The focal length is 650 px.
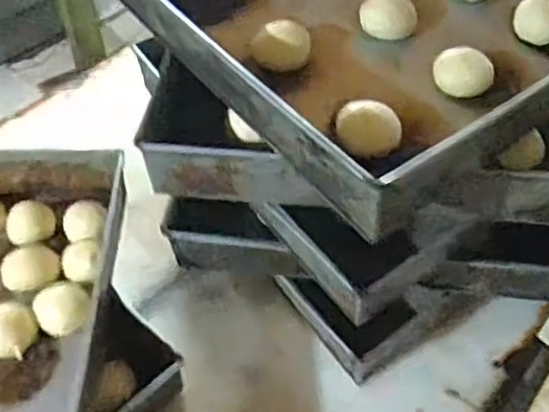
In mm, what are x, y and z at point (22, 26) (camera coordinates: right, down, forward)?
(-953, -688, 2527)

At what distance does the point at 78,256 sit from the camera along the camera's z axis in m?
0.701

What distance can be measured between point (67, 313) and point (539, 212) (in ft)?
1.489

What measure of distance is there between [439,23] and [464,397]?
1.267 feet

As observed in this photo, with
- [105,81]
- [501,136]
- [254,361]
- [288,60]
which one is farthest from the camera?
[105,81]

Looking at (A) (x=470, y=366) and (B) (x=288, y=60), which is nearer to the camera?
(B) (x=288, y=60)

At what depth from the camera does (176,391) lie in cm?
69.5

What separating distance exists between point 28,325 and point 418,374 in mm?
390

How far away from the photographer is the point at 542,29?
1.912 ft

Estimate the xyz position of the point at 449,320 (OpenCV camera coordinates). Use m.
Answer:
(0.189, 0.122, 0.700)

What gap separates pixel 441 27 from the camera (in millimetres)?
612

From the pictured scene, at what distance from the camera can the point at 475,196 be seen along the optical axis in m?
0.535

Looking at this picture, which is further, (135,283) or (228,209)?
(135,283)

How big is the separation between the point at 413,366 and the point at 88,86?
1.984 feet

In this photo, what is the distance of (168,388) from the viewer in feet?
2.278

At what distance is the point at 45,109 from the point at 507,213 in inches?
26.09

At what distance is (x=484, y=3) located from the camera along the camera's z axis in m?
0.643

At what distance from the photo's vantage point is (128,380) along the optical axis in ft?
2.212

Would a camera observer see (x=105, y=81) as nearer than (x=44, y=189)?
No

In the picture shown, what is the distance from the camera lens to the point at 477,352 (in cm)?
70.4

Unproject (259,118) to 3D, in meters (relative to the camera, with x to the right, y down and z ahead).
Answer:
(-0.011, -0.070, 0.514)

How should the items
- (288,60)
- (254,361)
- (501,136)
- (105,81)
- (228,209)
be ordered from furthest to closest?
(105,81)
(254,361)
(228,209)
(288,60)
(501,136)

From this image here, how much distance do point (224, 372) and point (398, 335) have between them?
18.7 centimetres
